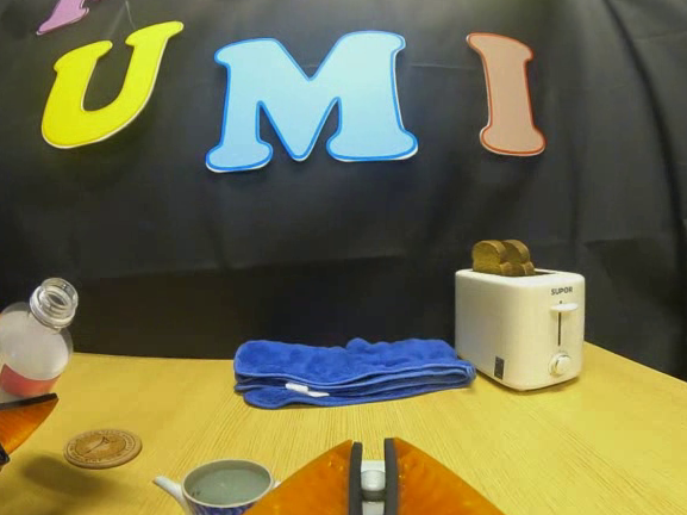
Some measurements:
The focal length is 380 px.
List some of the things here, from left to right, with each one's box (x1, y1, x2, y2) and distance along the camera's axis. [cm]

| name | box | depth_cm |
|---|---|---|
| round wooden coaster | [64, 429, 142, 469] | 29.5 |
| blue letter M | [206, 31, 417, 173] | 62.7 |
| blue towel | [235, 339, 474, 409] | 49.9 |
| white toaster | [454, 269, 585, 390] | 44.7 |

